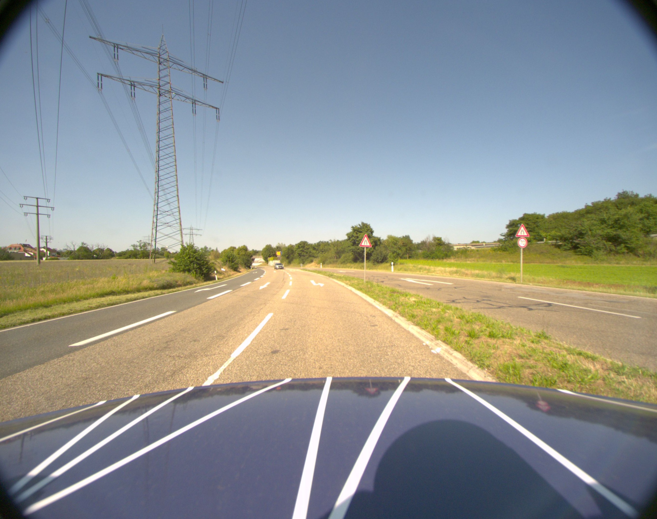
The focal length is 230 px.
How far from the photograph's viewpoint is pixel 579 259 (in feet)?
121

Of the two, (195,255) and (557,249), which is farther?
(557,249)

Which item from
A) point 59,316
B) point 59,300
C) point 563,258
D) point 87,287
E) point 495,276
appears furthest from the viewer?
point 563,258

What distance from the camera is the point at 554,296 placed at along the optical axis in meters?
9.06

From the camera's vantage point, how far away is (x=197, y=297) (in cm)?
1190

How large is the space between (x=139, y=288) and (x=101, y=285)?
235cm

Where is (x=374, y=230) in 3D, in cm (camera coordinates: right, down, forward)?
(907, -640, 4659)

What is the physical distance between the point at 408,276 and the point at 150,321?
62.0 ft

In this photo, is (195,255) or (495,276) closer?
(495,276)

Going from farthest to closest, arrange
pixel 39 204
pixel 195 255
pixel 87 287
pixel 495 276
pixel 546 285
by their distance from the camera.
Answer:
pixel 39 204, pixel 195 255, pixel 495 276, pixel 87 287, pixel 546 285

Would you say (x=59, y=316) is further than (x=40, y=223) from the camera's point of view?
No

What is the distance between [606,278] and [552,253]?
31.5 metres

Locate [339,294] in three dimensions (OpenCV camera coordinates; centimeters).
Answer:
(46, 159, 1119)

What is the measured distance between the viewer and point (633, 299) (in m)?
7.90

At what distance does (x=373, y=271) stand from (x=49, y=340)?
28755 mm

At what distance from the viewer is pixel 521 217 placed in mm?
79158

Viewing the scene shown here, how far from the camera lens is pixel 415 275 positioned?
71.0 ft

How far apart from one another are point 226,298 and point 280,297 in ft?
9.42

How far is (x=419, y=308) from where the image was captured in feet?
22.7

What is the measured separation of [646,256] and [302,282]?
47.2m

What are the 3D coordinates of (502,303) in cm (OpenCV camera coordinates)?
(605, 144, 808)

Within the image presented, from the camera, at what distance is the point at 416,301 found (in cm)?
792

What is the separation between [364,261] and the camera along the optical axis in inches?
1805
